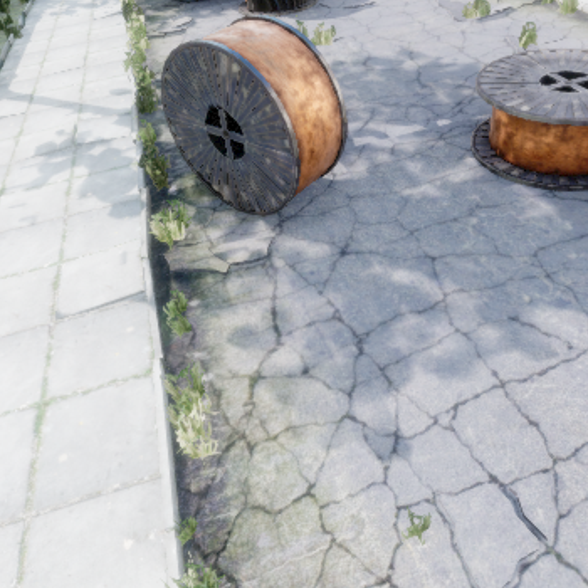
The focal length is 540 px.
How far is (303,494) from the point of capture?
3978 millimetres

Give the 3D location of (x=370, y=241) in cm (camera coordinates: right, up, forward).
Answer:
(83, 61, 586)

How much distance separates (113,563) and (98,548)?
0.54ft

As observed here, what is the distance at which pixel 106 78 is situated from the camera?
34.5ft

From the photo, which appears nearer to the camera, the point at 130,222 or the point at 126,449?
the point at 126,449

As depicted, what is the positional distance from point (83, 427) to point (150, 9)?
13428 mm

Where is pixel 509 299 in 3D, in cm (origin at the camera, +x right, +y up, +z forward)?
(199, -3, 504)

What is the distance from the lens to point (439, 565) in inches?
141

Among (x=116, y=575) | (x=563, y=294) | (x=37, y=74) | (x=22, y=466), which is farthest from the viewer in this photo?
(x=37, y=74)

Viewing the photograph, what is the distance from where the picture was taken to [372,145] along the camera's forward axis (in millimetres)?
7343

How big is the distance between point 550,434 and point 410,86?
6.32m

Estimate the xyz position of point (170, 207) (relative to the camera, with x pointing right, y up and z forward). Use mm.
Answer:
(-1592, 1136, 6792)

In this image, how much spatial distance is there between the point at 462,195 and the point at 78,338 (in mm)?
4496

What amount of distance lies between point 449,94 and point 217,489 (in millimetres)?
6836

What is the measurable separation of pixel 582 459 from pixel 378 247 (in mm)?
2691

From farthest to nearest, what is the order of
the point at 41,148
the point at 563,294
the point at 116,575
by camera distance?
the point at 41,148 → the point at 563,294 → the point at 116,575

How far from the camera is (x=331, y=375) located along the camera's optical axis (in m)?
4.67

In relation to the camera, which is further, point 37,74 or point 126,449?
point 37,74

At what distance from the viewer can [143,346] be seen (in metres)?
5.14

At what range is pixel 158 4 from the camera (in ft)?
47.5

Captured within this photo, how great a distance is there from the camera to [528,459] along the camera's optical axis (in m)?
3.97

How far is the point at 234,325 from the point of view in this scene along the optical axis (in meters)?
5.20

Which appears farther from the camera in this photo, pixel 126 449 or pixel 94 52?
pixel 94 52
